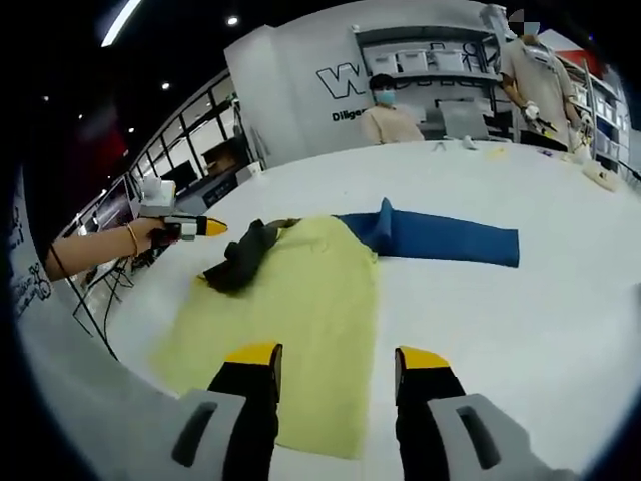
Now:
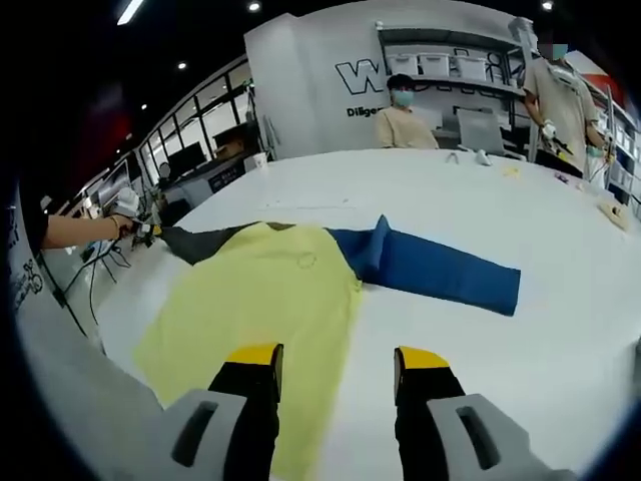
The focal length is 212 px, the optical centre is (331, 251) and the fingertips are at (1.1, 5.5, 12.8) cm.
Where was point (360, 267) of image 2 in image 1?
[373, 242]
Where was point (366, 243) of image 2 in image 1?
[374, 222]
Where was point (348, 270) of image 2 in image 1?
[361, 246]
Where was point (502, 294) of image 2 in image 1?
[505, 250]
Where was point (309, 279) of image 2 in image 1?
[325, 261]
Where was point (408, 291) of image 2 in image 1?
[420, 257]
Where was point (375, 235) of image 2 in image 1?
[382, 215]
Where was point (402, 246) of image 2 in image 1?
[407, 221]
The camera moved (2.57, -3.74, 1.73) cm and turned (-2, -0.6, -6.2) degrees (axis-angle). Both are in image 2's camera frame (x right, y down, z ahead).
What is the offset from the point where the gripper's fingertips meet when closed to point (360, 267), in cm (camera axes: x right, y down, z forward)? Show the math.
In image 1: (373, 242)
Lens distortion: small
Without the rotation = (373, 242) rotated by (2, 0.6, 6.2) degrees = (377, 239)
Parallax in y = 239 - 267 = -28 px
Pixels from centre = 239 - 251 = -12 px
Depth = (focal length * move down - pixels from centre * move ahead) / parallax = (212 * (-3.74) - (-12) * 1.73) / (-28) = (-792.88 - (-20.76)) / (-28) = -772.12 / (-28) = 27.6 cm
Right of the camera = (x - centre x) * depth / focal length = (360 - 331) * 27.6 / 212 = 3.8 cm
Down from the camera = (y - centre y) * depth / focal length = (267 - 251) * 27.6 / 212 = 2.1 cm
From the fingertips = (right, down, depth) - fingertips = (3.8, 2.1, 27.6) - (1.1, 5.5, 12.8) = (2.7, -3.4, 14.8) cm
Between the fingers? no
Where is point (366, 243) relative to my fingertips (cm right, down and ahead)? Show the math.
In image 1: (374, 222)
Lens distortion: small
Without the rotation = (374, 222) rotated by (2, 0.6, 6.2) degrees = (380, 219)
Parallax in y = 219 - 243 = -24 px
Pixels from centre = 219 - 251 = -32 px
Depth = (focal length * move down - pixels from centre * move ahead) / parallax = (212 * (-3.74) - (-32) * 1.73) / (-24) = (-792.88 - (-55.36)) / (-24) = -737.52 / (-24) = 30.7 cm
Right of the camera = (x - centre x) * depth / focal length = (366 - 331) * 30.7 / 212 = 5.1 cm
Down from the camera = (y - centre y) * depth / focal length = (243 - 251) * 30.7 / 212 = -1.2 cm
From the fingertips = (right, down, depth) - fingertips = (5.1, -1.2, 30.7) - (1.1, 5.5, 12.8) = (4.0, -6.7, 17.9) cm
Between the fingers? no
